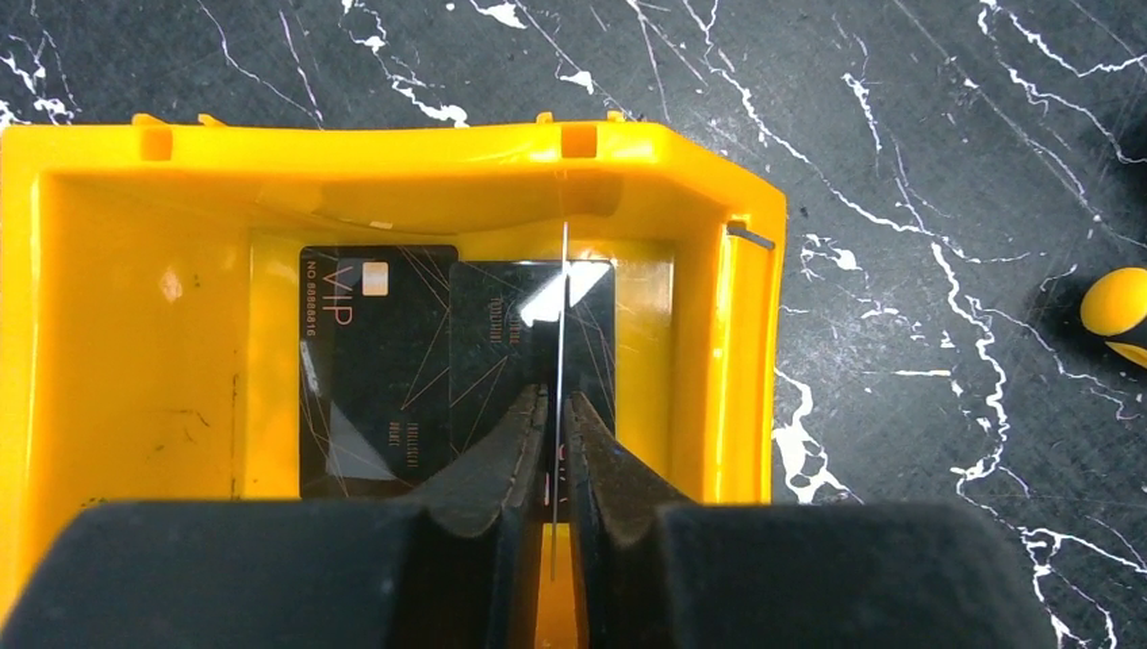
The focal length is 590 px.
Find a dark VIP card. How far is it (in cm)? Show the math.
Pixel: (372, 287)
Edge pixels: (300, 371), (448, 371)
Size in pixels = 448 - 300 = 148 px
Physical size: about 5.0 cm
Depth = focal length * physical size / size in pixels = 590 * 5.0 / 148 = 19.9 cm
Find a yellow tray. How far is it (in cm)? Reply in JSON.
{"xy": [165, 215], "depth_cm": 15.2}
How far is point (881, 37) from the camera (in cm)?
18.7
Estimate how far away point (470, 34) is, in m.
0.194
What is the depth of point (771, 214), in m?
0.153
